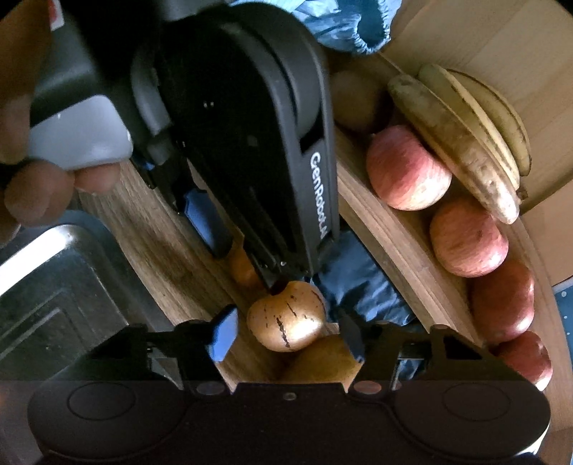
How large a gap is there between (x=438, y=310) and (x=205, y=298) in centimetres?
16.4

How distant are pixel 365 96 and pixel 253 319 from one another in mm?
181

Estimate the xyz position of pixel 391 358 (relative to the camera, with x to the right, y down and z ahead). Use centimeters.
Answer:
(2.9, 3.2, 6.9)

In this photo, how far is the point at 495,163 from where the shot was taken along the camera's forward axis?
0.122 meters

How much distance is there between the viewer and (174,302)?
157 millimetres

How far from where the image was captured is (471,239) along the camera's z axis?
15.6cm

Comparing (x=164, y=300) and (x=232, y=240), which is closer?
(x=164, y=300)

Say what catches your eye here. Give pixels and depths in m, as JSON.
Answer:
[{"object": "speckled round fruit", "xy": [287, 320], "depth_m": 0.143}]

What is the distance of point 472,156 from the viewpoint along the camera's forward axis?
124 mm

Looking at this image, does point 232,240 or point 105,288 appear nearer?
point 105,288

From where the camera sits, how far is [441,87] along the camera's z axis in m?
0.144

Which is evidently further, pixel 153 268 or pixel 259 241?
pixel 153 268

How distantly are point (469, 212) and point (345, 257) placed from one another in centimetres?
9.8

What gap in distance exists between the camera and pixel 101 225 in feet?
0.449

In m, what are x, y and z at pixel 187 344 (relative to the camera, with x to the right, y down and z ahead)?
(-0.032, 0.030, 0.075)

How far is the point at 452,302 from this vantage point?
181mm

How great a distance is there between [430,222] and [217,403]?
20.1cm

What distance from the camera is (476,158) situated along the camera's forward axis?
12.3 cm
